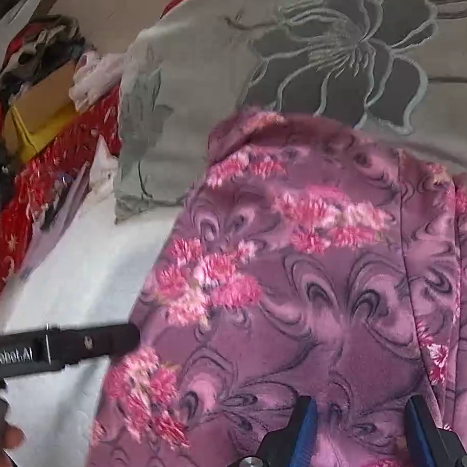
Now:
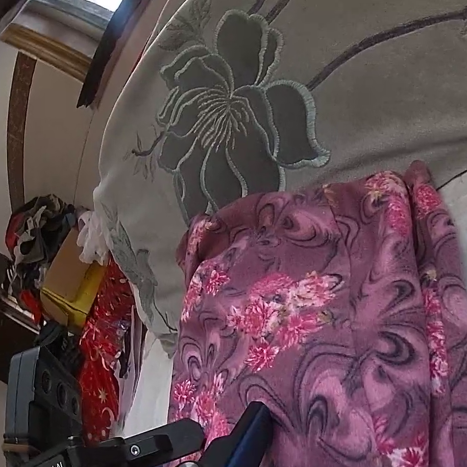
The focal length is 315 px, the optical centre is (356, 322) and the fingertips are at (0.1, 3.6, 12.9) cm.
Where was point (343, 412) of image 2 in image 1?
[393, 308]
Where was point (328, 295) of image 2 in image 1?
[384, 225]
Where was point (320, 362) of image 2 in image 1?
[376, 267]
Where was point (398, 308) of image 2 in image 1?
[445, 258]
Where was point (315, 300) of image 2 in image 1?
[372, 223]
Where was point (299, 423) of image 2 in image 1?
[345, 305]
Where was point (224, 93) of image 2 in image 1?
[360, 33]
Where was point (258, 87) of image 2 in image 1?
[391, 51]
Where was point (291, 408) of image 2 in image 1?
[341, 291]
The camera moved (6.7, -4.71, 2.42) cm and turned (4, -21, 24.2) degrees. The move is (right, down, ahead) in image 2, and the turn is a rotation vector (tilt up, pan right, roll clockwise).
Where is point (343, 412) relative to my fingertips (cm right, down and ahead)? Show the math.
In image 1: (393, 308)
Lens distortion: small
Corrected for the turn = (393, 308) rotated by (-4, 21, -24.2) degrees = (512, 288)
Disparity in x = 512 - 343 = 169 px
Pixels from centre = 512 - 356 = 156 px
Depth = (focal length * move right - pixels from centre * move ahead) / disparity = (315 * 6.7 - 156 * 2.42) / 169 = (2110.5 - 377.52) / 169 = 1732.98 / 169 = 10.3 cm
Right of the camera = (x - centre x) * depth / focal length = (343 - 356) * 10.3 / 315 = -0.4 cm
Down from the camera = (y - centre y) * depth / focal length = (412 - 322) * 10.3 / 315 = 2.9 cm
Offset = (right, down, depth) - fingertips = (-0.4, 2.9, 10.3) - (0.1, 3.6, 12.9) = (-0.5, -0.7, -2.6) cm
Between the fingers? maybe
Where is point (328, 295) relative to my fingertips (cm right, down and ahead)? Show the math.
In image 1: (384, 225)
Lens distortion: small
Corrected for the turn = (384, 225) rotated by (-4, 21, -24.2) degrees = (462, 213)
Disparity in x = 462 - 328 = 134 px
Pixels from centre = 462 - 356 = 106 px
Depth = (focal length * move right - pixels from centre * move ahead) / disparity = (315 * 6.7 - 106 * 2.42) / 134 = (2110.5 - 256.52) / 134 = 1853.98 / 134 = 13.8 cm
Right of the camera = (x - centre x) * depth / focal length = (328 - 356) * 13.8 / 315 = -1.2 cm
Down from the camera = (y - centre y) * depth / focal length = (295 - 322) * 13.8 / 315 = -1.2 cm
Offset = (right, down, depth) - fingertips = (-1.2, -1.2, 13.8) - (0.1, 3.6, 12.9) = (-1.3, -4.8, 0.9) cm
Between the fingers? no
